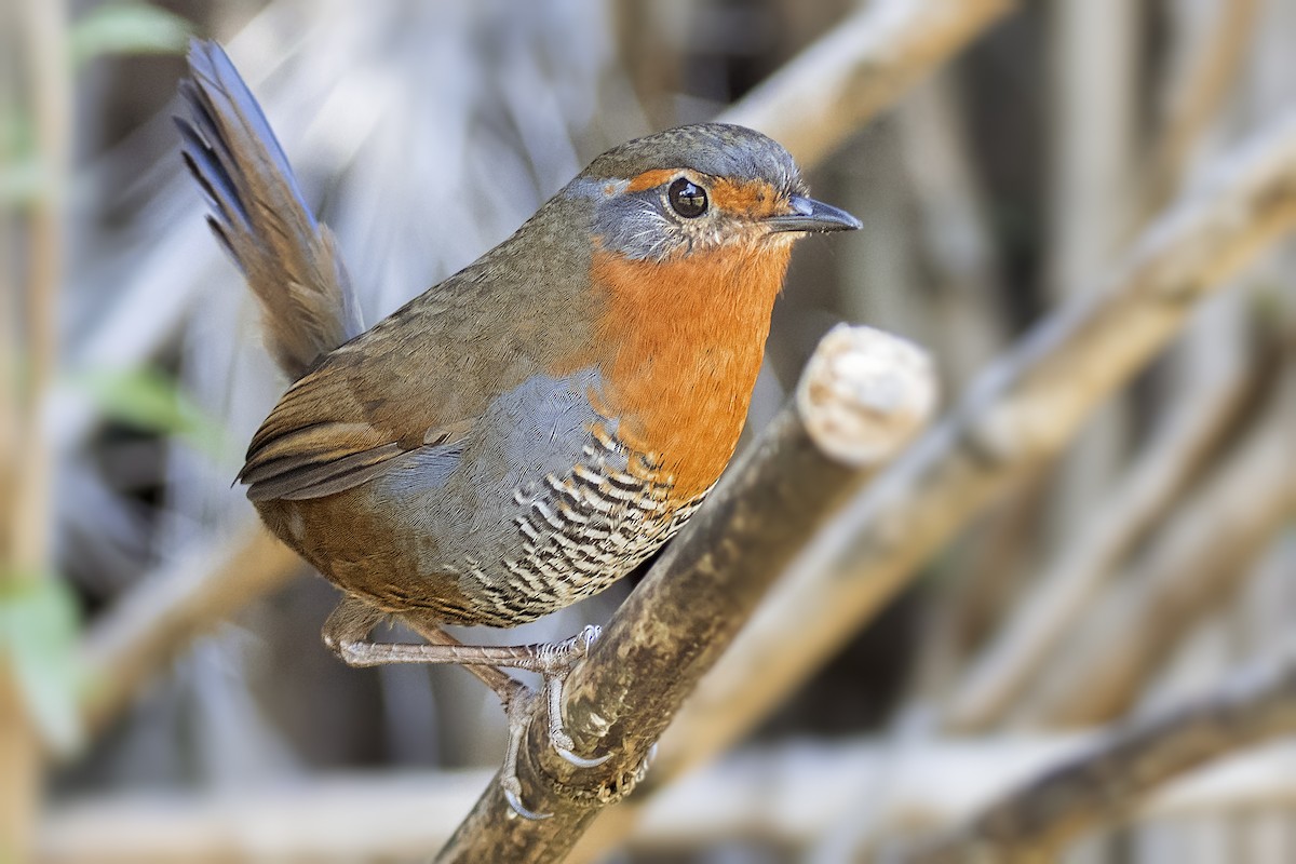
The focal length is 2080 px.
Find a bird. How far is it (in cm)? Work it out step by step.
Pixel: (500, 382)
Endpoints: (260, 512), (831, 207)
Span in the image = √((831 - 260)² + (512 - 207)²) = 647 px
True span ≈ 11.2 cm
Distance = focal length × true span / span in the image = 2080 × 11.2 / 647 = 36.0 cm
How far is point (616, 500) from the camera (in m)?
0.366
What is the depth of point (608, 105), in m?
0.403
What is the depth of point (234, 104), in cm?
34.5
